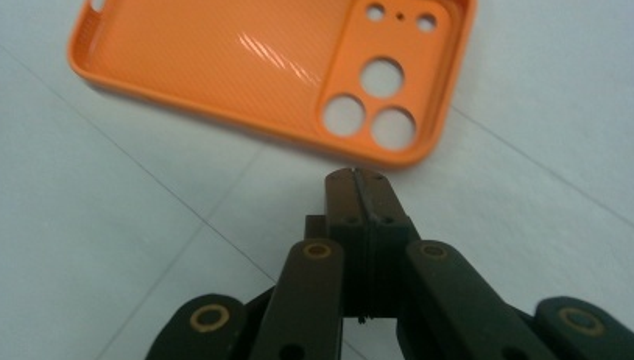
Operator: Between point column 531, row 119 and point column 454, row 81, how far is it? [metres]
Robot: 0.031m
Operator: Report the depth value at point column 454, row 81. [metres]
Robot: 0.125m
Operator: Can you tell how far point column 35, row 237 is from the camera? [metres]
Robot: 0.144m
